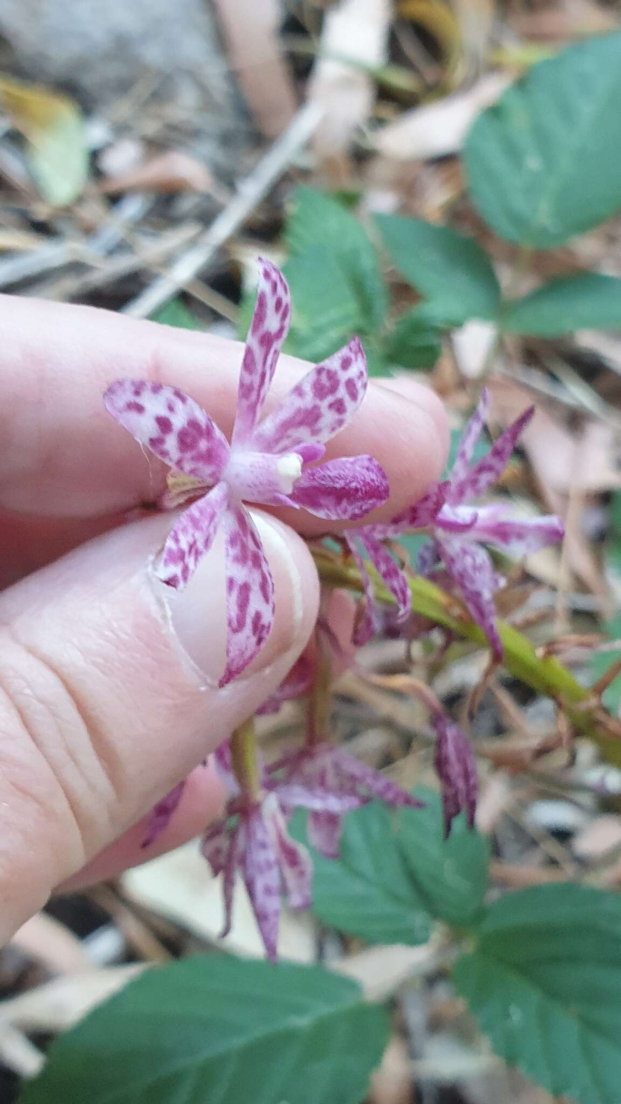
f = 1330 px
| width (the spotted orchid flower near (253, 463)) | 2.9 centimeters |
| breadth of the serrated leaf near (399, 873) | 2.7 centimeters |
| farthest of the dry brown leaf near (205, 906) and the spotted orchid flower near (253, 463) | the dry brown leaf |
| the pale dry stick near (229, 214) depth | 27.6 centimeters |
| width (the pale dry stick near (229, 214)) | 0.5 centimeters |
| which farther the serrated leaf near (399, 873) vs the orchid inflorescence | the serrated leaf |
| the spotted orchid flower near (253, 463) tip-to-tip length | 4.1 centimeters |
